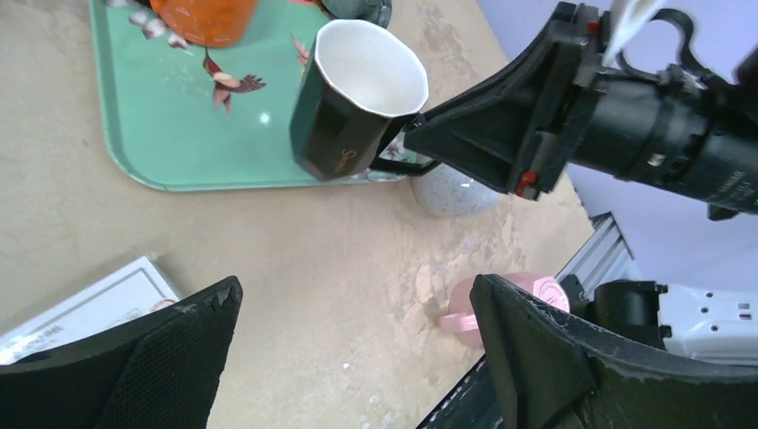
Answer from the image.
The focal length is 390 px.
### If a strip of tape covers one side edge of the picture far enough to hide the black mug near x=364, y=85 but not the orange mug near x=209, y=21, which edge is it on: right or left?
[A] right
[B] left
[A]

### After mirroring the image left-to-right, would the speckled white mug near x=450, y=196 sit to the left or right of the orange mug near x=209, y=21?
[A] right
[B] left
[B]

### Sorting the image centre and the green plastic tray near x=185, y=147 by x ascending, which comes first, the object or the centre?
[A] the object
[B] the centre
[A]

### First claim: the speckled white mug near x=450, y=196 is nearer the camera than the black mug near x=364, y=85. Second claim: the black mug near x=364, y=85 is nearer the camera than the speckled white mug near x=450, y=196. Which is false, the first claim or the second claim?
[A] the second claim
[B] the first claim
[B]

